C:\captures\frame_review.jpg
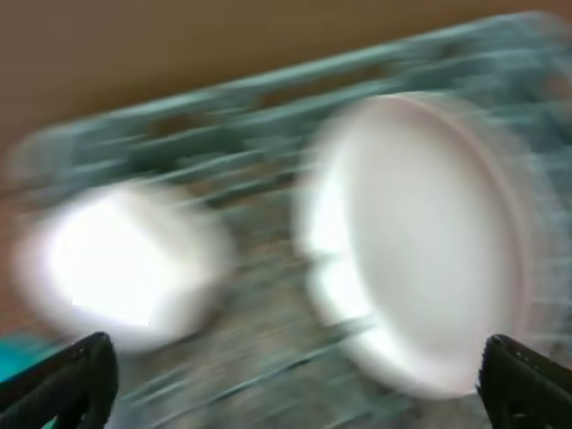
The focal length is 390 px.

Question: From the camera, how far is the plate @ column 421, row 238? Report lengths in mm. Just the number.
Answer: 265

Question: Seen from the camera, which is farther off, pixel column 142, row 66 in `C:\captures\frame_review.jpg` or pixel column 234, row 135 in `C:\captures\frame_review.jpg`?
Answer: pixel column 234, row 135 in `C:\captures\frame_review.jpg`

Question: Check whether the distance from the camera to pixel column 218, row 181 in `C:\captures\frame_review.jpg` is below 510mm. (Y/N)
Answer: Y

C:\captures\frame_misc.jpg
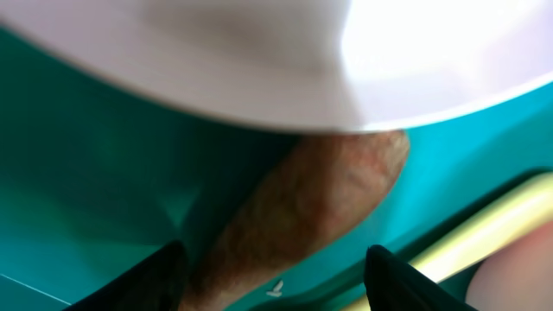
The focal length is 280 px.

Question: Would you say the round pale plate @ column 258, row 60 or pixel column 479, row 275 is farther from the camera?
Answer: pixel column 479, row 275

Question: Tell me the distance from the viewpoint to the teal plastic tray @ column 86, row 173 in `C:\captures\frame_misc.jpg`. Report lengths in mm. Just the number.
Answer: 86

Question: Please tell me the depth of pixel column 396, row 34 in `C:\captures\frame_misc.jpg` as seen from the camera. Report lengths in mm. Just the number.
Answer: 72

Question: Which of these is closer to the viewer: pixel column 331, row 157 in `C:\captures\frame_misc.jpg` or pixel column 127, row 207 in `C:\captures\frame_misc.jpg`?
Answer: pixel column 331, row 157 in `C:\captures\frame_misc.jpg`

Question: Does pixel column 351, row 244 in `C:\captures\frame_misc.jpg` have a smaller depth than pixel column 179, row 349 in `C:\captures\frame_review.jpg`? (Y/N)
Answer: Y

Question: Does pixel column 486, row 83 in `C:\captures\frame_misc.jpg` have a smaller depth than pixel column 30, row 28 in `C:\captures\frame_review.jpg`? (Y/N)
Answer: Y

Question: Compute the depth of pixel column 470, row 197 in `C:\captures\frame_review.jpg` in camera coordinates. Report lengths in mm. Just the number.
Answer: 232

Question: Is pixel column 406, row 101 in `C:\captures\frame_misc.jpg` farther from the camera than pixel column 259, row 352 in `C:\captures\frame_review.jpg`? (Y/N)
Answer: N

